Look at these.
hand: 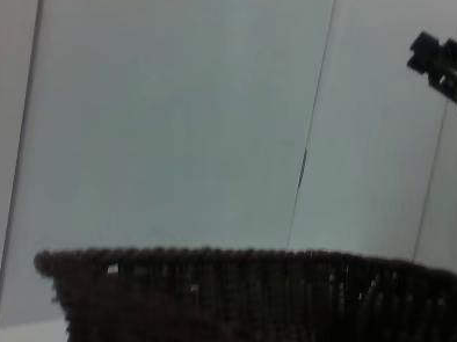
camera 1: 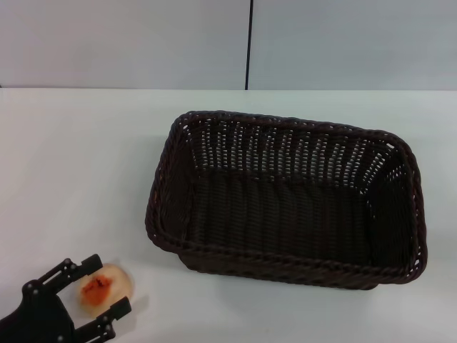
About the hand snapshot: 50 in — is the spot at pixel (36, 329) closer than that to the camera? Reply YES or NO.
YES
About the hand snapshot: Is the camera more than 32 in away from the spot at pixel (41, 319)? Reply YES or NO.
NO
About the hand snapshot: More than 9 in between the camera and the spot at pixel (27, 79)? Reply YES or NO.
YES
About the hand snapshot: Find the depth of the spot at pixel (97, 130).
about 23.1 in
